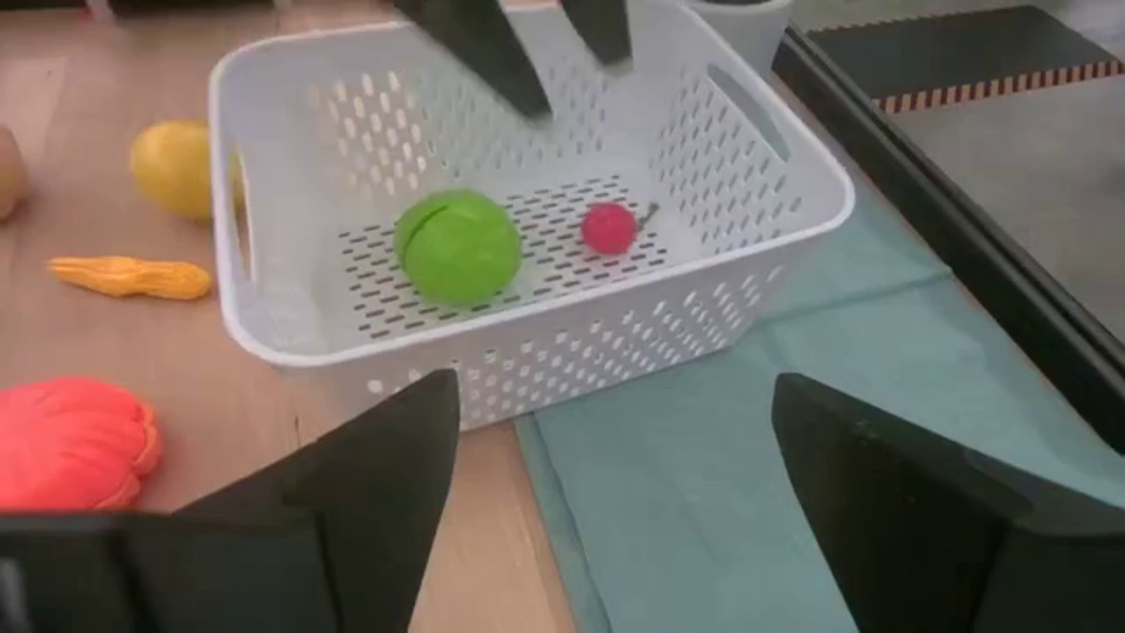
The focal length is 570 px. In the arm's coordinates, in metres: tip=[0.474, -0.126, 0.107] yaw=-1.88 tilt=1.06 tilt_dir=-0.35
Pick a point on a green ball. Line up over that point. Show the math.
Green ball: at (454, 231)
Going straight down, the gripper lands at: (571, 571)
Gap right in the image ~ -0.048 m
Gap up in the image ~ 0.110 m
Image right, in the arm's axes = (cos(yaw), sin(yaw)) = (cos(-1.88), sin(-1.88)) = (-0.304, -0.953)
Image up, in the arm's axes = (-sin(yaw), cos(yaw)) = (0.953, -0.304)
Move = gap right * image right + gap up * image up = -0.048 * (-0.304, -0.953) + 0.110 * (0.953, -0.304) = (0.119, 0.012) m
Goal = tip + move = (0.474, -0.126) + (0.119, 0.012) = (0.593, -0.114) m
Length of the move = sqrt(0.119**2 + 0.012**2) = 0.120 m
Lined up before moving (within 0.02 m)? 0.120 >= 0.02, so no
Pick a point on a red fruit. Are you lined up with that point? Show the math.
Red fruit: at (607, 222)
Going straight down, the gripper lands at: (571, 571)
Gap right in the image ~ 0.015 m
Gap up in the image ~ 0.142 m
Image right, in the arm's axes = (cos(yaw), sin(yaw)) = (cos(-1.88), sin(-1.88)) = (-0.304, -0.953)
Image up, in the arm's axes = (-sin(yaw), cos(yaw)) = (0.953, -0.304)
Move = gap right * image right + gap up * image up = 0.015 * (-0.304, -0.953) + 0.142 * (0.953, -0.304) = (0.131, -0.057) m
Goal = tip + move = (0.474, -0.126) + (0.131, -0.057) = (0.605, -0.183) m
Length of the move = sqrt(0.131**2 + (-0.057)**2) = 0.143 m
Lined up (within 0.02 m)? 0.143 >= 0.02, so no
